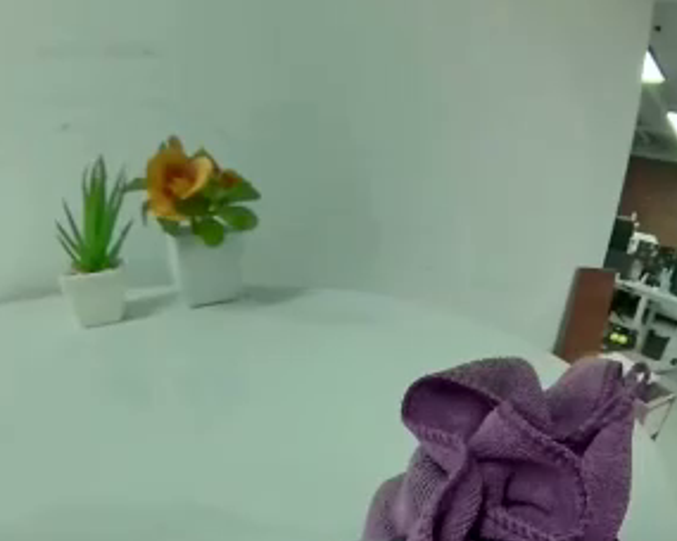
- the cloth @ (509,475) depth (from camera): 0.08m.
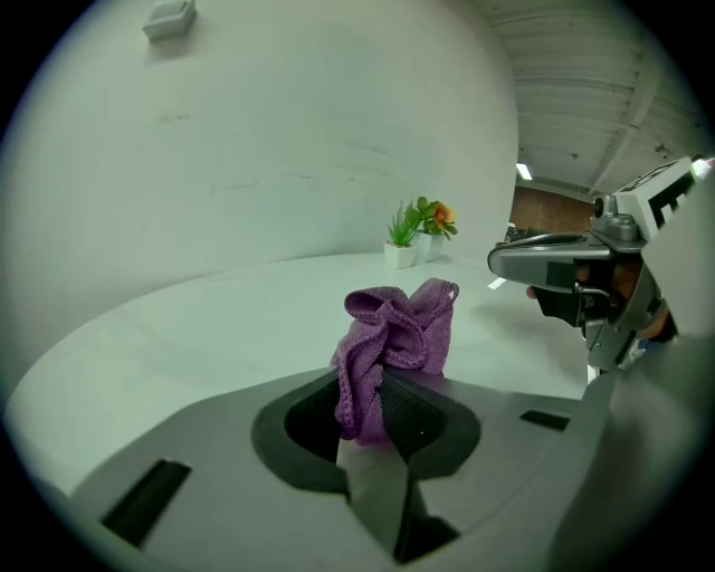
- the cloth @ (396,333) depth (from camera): 0.11m.
